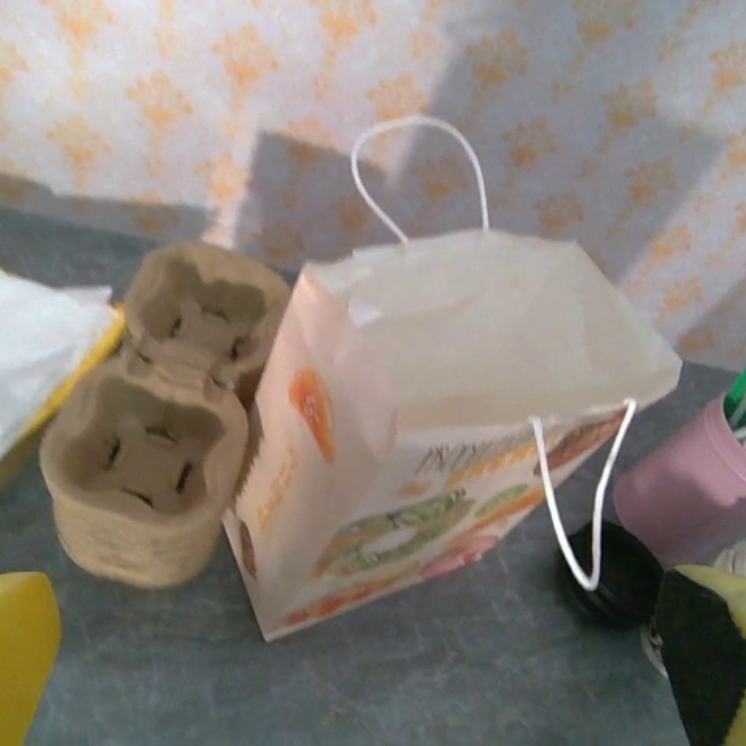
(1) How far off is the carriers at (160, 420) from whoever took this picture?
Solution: approximately 39.5 centimeters
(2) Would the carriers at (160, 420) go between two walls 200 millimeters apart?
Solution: yes
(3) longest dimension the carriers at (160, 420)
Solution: approximately 23.7 centimeters
